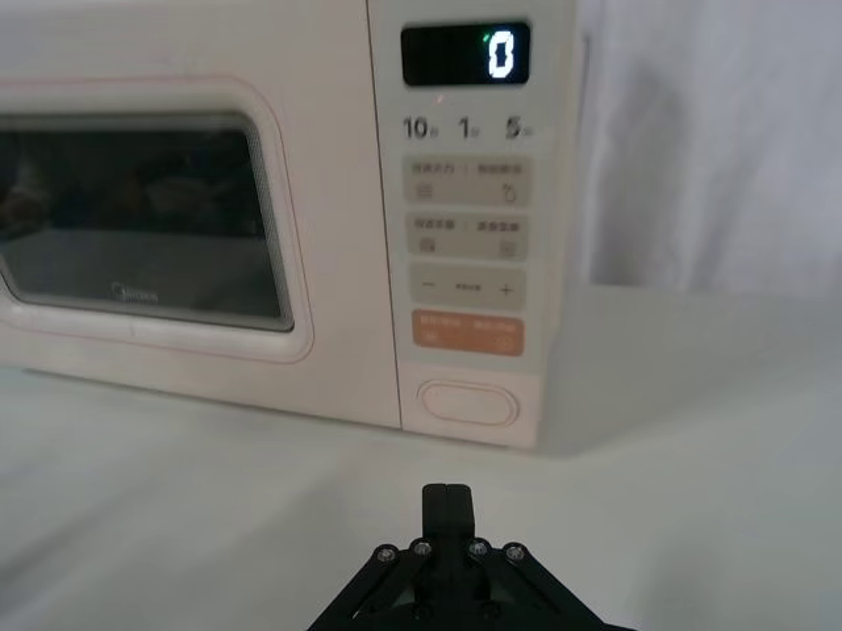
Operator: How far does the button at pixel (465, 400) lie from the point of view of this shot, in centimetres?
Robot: 29.4 centimetres
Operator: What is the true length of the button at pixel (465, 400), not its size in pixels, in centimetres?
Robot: 5.8 centimetres
